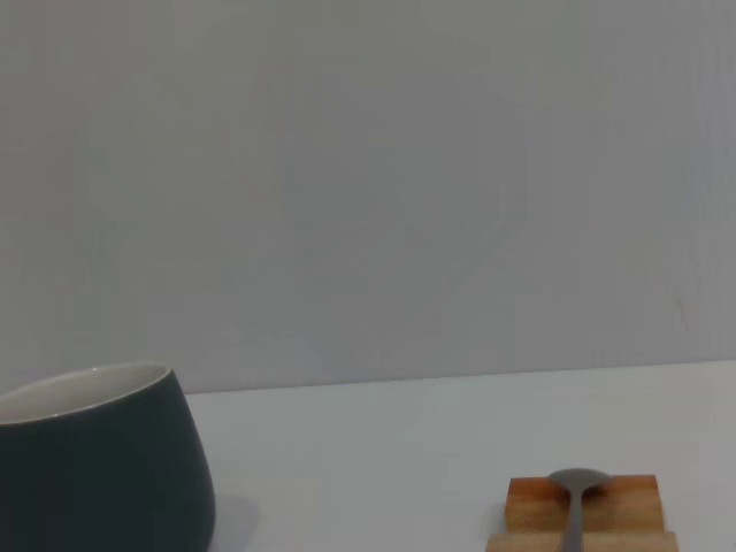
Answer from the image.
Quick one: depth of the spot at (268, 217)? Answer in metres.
0.534 m.
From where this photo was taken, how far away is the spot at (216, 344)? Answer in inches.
22.5 in.
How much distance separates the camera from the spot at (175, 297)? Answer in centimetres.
56.5 cm.
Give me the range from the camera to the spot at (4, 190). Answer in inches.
21.9 in.
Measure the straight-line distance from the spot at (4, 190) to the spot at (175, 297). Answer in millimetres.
157 mm.
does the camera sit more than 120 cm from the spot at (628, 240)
No.
